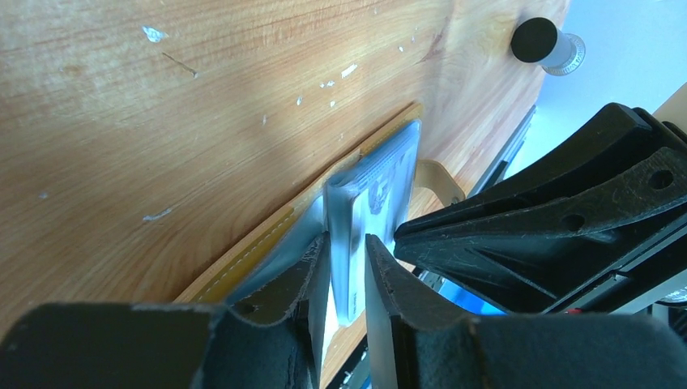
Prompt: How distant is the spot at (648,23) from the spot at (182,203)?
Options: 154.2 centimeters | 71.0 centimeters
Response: 71.0 centimeters

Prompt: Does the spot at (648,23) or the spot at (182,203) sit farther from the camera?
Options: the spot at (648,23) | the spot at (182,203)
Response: the spot at (648,23)

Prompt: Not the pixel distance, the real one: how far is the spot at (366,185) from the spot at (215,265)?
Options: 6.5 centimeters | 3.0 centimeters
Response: 6.5 centimeters

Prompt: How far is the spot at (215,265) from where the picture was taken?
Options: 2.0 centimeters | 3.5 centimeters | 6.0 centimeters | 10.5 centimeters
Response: 10.5 centimeters

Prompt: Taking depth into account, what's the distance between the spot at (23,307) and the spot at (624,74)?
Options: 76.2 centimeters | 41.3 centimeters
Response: 76.2 centimeters

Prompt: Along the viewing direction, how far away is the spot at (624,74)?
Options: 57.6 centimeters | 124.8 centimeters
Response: 57.6 centimeters

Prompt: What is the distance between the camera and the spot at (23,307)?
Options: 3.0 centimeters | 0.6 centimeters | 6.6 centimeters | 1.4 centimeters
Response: 6.6 centimeters

